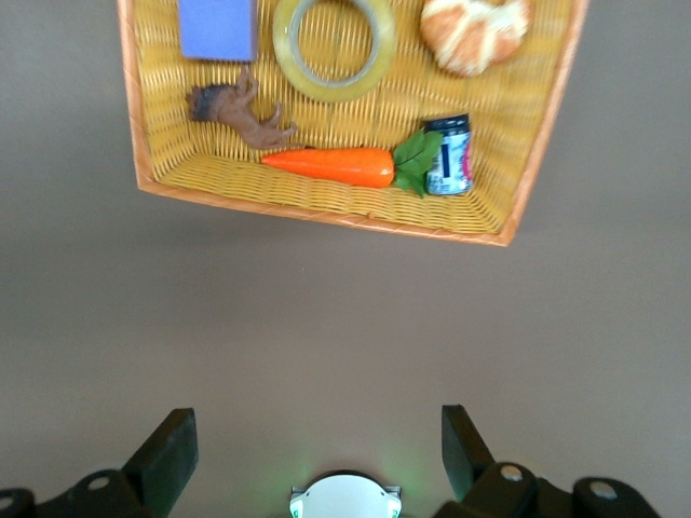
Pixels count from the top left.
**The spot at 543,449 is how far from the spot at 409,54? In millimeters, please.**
605 millimeters

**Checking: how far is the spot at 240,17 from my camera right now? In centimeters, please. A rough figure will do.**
36 centimeters

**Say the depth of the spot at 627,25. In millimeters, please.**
418 millimeters

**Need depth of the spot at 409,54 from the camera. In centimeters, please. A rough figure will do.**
43 centimeters

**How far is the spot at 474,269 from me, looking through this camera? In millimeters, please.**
522 millimeters

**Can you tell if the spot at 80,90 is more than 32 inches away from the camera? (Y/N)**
N

